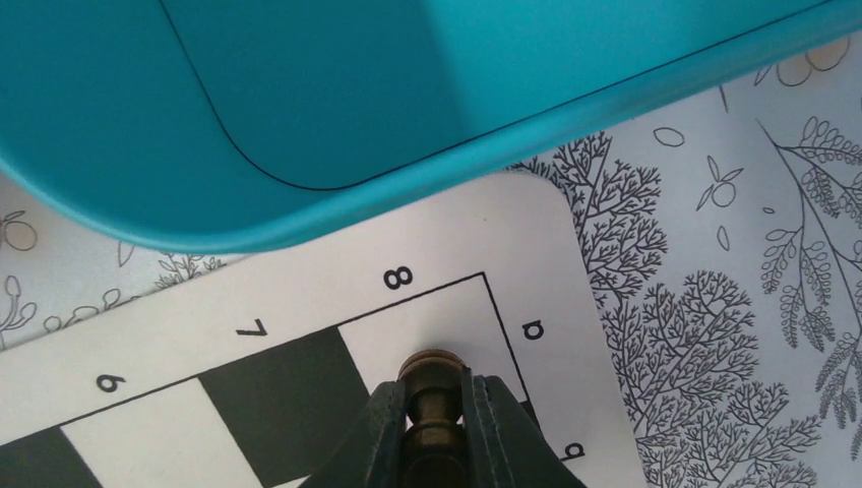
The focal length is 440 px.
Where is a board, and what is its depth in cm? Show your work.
Location: (198, 390)
Edges: (60, 331), (600, 330)
Apparent span = √((600 − 60)² + (331 − 330)²) = 540 px
True span ≈ 12.8 cm
Distance from the camera = focal length × true span ÷ apparent span = 440 × 12.8 ÷ 540 = 10.4 cm
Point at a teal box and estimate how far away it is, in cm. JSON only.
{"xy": [223, 126], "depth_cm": 9.0}
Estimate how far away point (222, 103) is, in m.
0.089
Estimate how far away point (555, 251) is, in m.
0.101
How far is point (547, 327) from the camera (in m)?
0.106
